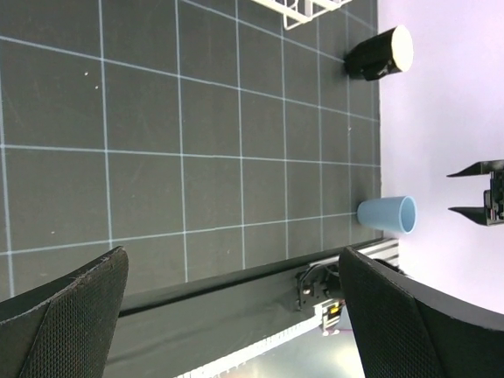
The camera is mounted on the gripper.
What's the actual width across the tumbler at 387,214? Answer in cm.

7 cm

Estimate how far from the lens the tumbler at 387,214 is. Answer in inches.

28 in

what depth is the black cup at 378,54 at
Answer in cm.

66 cm

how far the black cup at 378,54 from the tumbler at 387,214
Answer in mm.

318 mm

